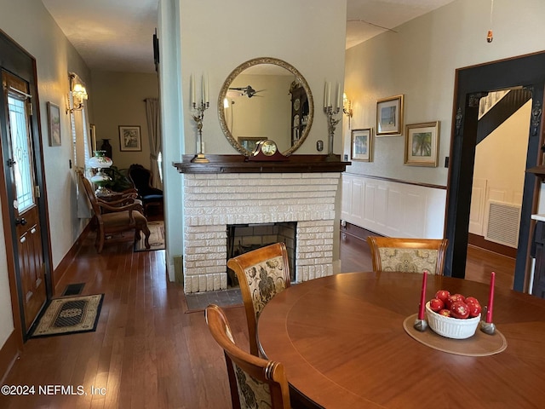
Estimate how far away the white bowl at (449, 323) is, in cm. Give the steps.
Edges: (425, 311), (479, 323)
Actual size ≈ 18.2 cm
Size in the image = √((479 - 425)² + (323 - 311)²) = 55 px
Focal length ≈ 380 px
Distance from the camera = focal length × actual size / size in the image = 380 × 18.2 / 55 = 125.7 cm
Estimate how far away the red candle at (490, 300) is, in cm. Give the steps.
Edges: (492, 271), (488, 324)
Actual size ≈ 18.4 cm
Size in the image = √((492 - 488)² + (324 - 271)²) = 53 px
Distance from the camera = focal length × actual size / size in the image = 380 × 18.4 / 53 = 131.9 cm
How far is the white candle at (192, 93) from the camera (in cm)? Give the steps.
Edges: (192, 74), (192, 107)
Actual size ≈ 28.2 cm
Size in the image = 107 - 74 = 33 px
Distance from the camera = focal length × actual size / size in the image = 380 × 28.2 / 33 = 324.7 cm
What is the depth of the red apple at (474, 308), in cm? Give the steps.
Edges: (470, 296), (476, 317)
Actual size ≈ 7.0 cm
Size in the image = √((476 - 470)² + (317 - 296)²) = 22 px
Distance from the camera = focal length × actual size / size in the image = 380 × 7.0 / 22 = 120.9 cm
